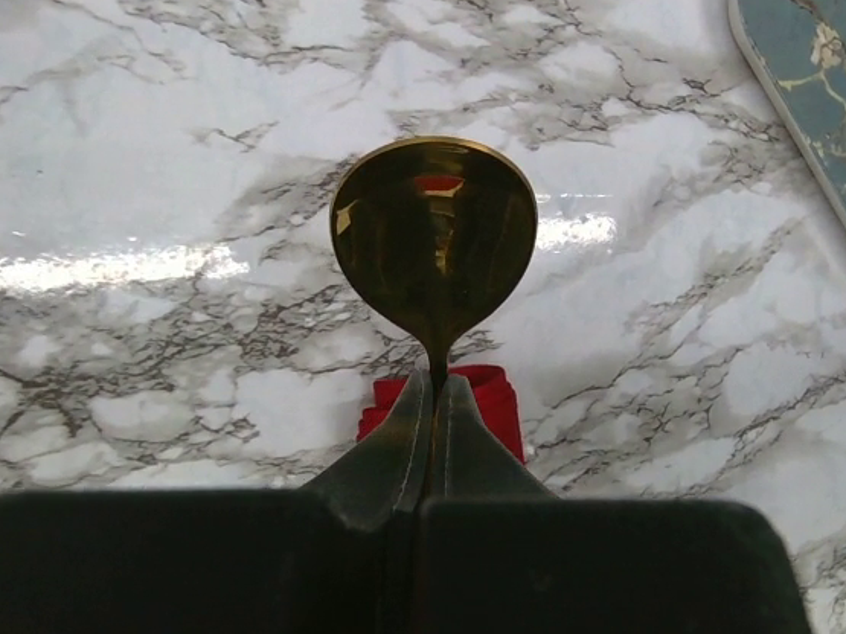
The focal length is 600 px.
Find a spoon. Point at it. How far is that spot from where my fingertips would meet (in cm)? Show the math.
Where the fingertips would meet: pixel (441, 392), depth ≈ 14.9 cm
Spoon: pixel (435, 214), depth ≈ 12.7 cm
Ahead = object depth - fingertip depth = 12.7 - 14.9 = -2.2 cm
Right of the fingertips ≈ 0.0 cm
Down from the fingertips ≈ -4.0 cm
Distance = sqrt(ahead^2 + right^2 + down^2) = sqrt((-2.2)^2 + 0.0^2 + (-4.0)^2) = 4.6 cm
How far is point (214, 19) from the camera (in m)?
0.253
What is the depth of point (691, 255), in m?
0.332
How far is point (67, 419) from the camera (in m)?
0.251
